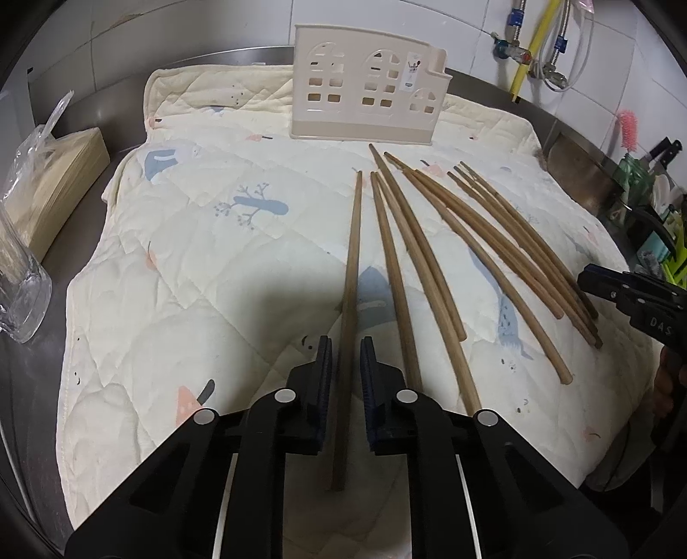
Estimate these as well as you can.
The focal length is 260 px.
Q: Locate a beige utensil holder and estimate the distance from the camera (millimetres).
A: (369, 101), 253 millimeters
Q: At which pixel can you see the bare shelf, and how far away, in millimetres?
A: This photo doesn't show any bare shelf.
Q: the depth at the quilted mat at (206, 267)? Roughly is fine. Use a full sentence.
A: Looking through the camera, the quilted mat at (206, 267) is about 150 millimeters away.
